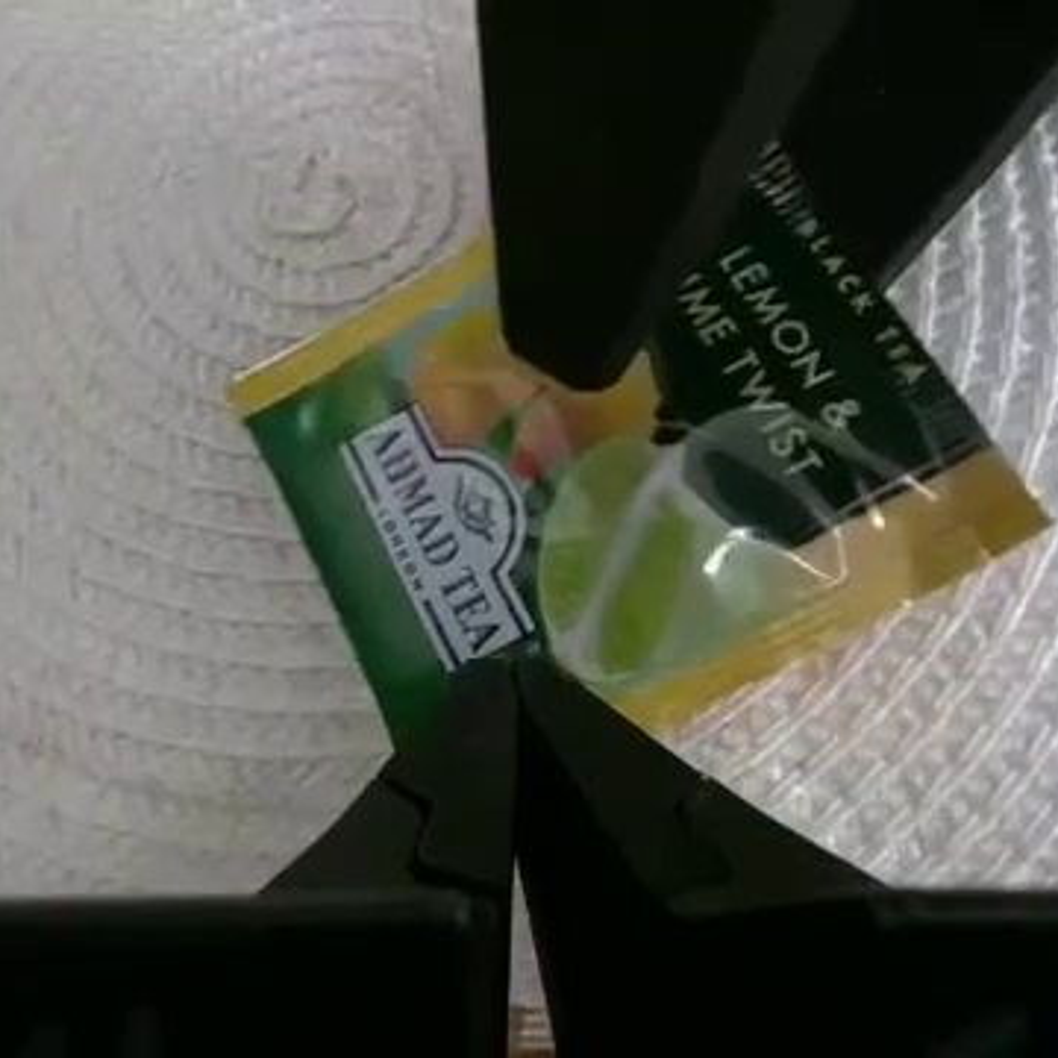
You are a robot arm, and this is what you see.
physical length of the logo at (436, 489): 0.029 m.
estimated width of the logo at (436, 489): 0.015 m.
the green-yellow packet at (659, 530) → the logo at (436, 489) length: 0.025 m.
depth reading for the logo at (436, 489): 0.107 m.
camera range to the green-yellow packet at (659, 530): 0.100 m.
